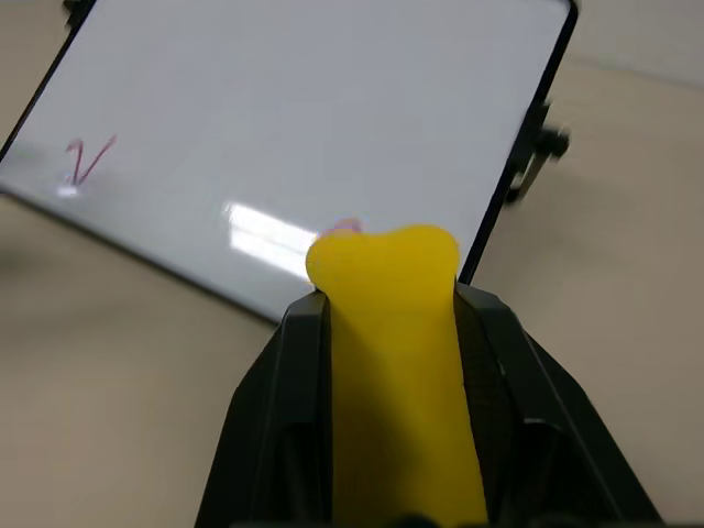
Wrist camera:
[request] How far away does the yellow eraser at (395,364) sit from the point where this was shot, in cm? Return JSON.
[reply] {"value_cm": 8.9}
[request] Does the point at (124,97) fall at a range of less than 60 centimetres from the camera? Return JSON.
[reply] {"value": true}
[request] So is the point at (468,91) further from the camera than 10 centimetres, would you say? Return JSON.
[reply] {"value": true}
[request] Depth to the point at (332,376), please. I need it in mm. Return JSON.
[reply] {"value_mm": 90}
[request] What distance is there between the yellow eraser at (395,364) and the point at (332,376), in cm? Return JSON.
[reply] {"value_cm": 1.3}
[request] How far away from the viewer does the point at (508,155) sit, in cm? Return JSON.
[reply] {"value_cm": 20.4}
